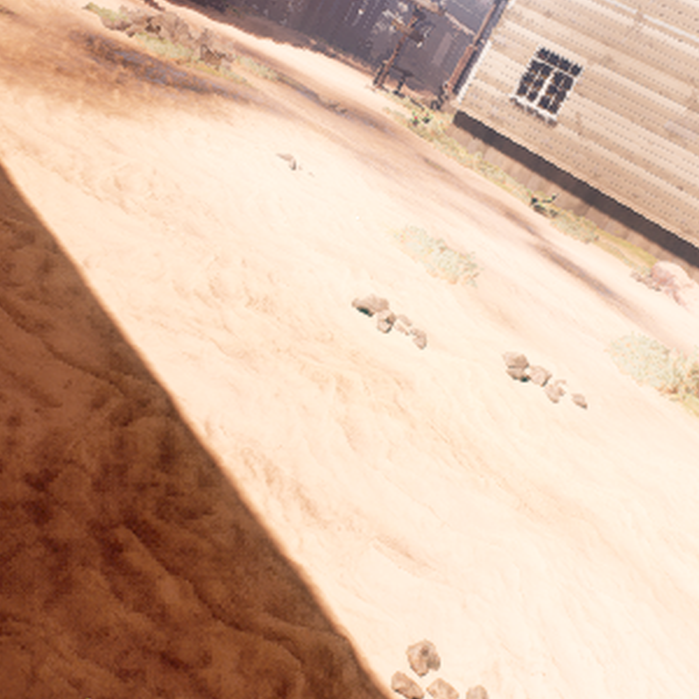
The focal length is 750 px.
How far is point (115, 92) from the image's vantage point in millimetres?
7664

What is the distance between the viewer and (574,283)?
35.4 ft

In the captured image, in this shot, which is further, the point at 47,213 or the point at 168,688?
the point at 47,213

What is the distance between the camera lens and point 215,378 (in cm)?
397

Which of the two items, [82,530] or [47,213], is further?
[47,213]

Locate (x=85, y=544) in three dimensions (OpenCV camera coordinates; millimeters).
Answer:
(-865, 609, 2732)

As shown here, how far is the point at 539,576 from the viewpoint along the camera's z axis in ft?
12.3

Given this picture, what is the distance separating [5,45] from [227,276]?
13.9 feet

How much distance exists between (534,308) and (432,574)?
5.13 metres

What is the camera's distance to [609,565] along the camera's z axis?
163 inches

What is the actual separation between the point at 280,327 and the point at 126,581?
7.59 ft

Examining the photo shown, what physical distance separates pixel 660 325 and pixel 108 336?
9.43m

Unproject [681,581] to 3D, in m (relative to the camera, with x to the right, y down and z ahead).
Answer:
(1.89, 1.27, 4.41)

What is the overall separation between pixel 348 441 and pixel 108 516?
4.72ft

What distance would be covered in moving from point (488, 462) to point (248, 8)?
2490cm

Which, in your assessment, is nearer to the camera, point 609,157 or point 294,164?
point 294,164

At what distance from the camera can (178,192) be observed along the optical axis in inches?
234

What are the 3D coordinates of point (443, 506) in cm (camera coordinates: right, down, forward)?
(48, 74, 390)

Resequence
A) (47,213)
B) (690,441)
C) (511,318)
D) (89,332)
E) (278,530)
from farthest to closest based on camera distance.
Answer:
(511,318), (690,441), (47,213), (89,332), (278,530)

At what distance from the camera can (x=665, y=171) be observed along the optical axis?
16.4 meters

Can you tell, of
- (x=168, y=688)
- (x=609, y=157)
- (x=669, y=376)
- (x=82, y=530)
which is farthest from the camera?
(x=609, y=157)

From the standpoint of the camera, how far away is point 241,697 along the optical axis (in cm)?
253

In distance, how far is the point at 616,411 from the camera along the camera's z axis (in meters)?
6.36
